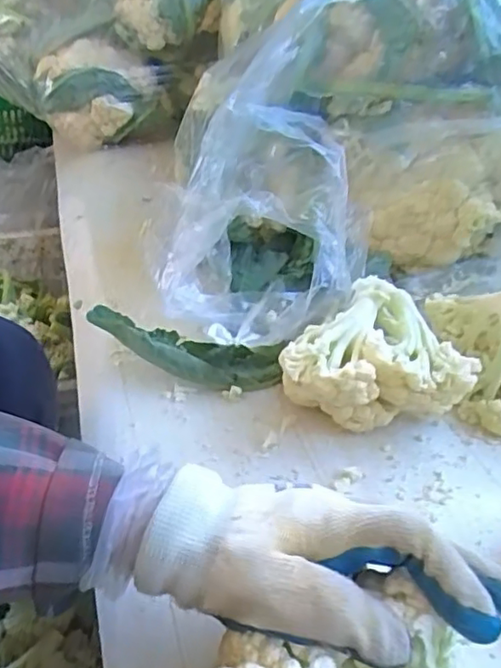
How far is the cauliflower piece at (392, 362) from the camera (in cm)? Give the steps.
Opposite edges: (352, 284), (469, 393)
Real span ≈ 12.5 cm
Apparent span = √((469 − 352)² + (393 − 284)²) = 160 px
Focal length ≈ 620 px
Distance = focal length × real span / apparent span = 620 × 12.5 / 160 = 48.4 cm
